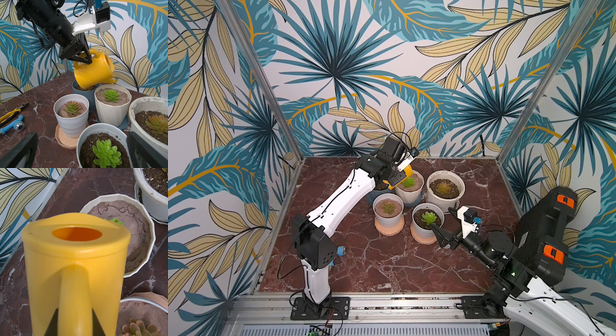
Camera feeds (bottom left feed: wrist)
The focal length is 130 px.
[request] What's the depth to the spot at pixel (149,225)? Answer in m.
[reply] 0.212
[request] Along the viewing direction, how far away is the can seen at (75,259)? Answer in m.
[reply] 0.082
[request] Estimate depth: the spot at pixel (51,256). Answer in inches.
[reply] 3.2
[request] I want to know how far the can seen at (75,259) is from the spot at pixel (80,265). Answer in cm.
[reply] 0.5
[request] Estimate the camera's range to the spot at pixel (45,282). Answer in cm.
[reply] 9.2
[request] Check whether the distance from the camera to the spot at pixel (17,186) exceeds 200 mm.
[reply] yes
